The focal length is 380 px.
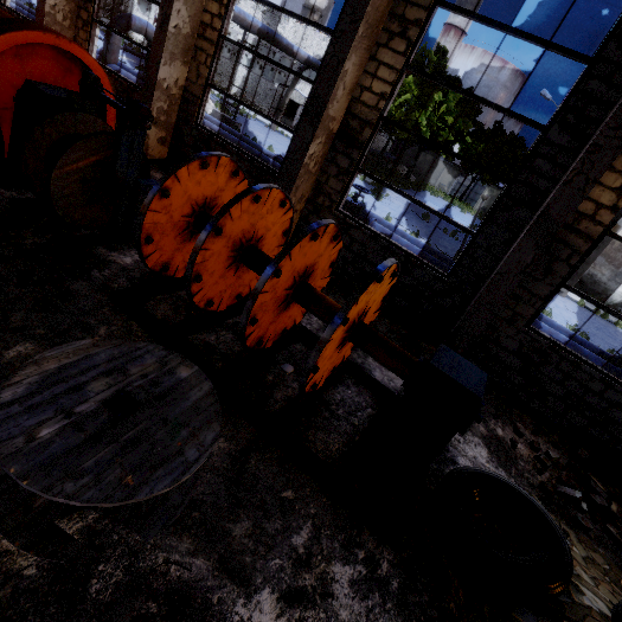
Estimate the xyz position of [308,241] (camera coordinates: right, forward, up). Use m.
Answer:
(-0.02, 4.31, 0.81)

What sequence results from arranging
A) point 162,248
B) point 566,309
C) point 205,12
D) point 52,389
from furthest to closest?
point 566,309, point 205,12, point 162,248, point 52,389

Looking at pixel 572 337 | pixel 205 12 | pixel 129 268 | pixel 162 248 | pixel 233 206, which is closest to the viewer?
pixel 233 206

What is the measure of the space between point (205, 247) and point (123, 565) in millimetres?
2990

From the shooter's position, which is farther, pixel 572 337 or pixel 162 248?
pixel 572 337

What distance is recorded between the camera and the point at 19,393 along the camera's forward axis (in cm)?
278

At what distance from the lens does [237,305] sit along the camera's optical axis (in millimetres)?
6019

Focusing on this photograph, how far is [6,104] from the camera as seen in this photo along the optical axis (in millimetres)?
6254

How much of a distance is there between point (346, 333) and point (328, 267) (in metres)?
1.39

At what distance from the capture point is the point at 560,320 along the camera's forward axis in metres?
16.9

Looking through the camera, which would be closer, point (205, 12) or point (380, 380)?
point (380, 380)

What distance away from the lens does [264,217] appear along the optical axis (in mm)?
5010

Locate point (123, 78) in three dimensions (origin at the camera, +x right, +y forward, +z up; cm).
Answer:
(-516, 1035, 643)

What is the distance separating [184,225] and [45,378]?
285 cm

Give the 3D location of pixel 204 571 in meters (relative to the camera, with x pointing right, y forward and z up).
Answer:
(-0.82, 3.02, -1.99)

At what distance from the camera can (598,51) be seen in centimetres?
557

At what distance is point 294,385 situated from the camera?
533 cm

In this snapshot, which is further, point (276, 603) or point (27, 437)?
point (276, 603)

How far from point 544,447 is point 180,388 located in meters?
6.41

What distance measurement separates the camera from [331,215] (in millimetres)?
8392

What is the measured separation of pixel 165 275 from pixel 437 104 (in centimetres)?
3135

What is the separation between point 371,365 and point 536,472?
9.88ft

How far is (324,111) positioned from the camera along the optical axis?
705 cm
